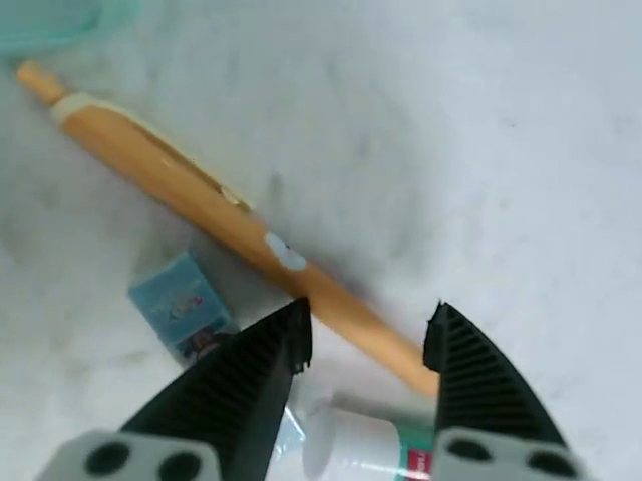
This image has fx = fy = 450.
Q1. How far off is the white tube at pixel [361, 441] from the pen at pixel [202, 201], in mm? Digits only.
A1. 96

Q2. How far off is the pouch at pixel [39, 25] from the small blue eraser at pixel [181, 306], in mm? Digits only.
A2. 87

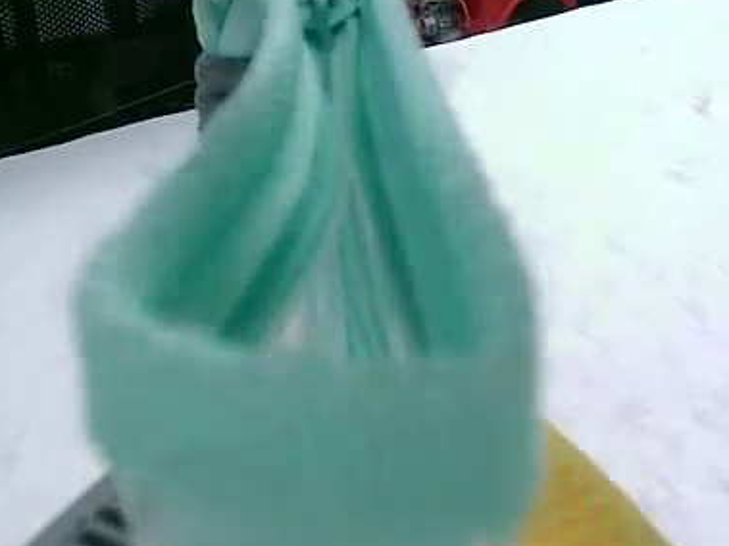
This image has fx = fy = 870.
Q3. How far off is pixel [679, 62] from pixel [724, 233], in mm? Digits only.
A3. 196

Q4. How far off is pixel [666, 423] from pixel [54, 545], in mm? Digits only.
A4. 273

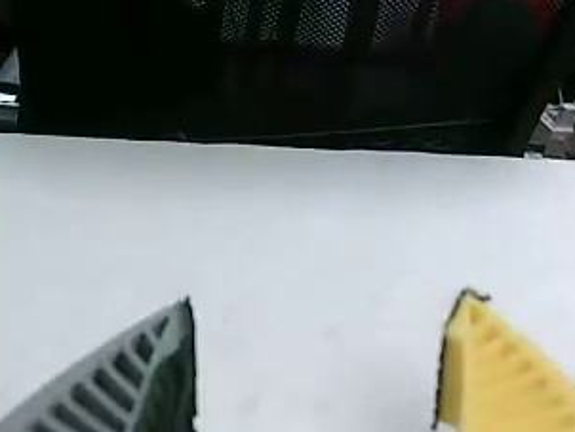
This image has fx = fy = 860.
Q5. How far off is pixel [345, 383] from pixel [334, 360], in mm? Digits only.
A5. 13

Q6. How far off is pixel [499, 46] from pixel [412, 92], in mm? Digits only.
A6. 80

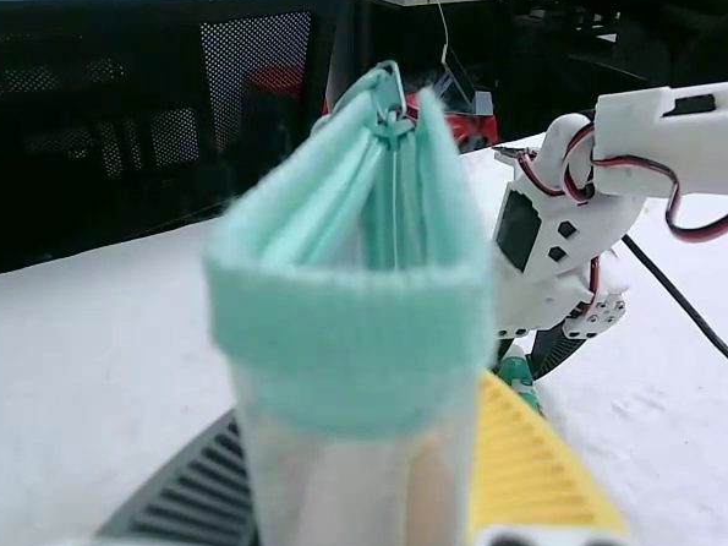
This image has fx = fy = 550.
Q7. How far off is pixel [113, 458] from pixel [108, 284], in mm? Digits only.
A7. 176

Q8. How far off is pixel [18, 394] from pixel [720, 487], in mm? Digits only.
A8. 396

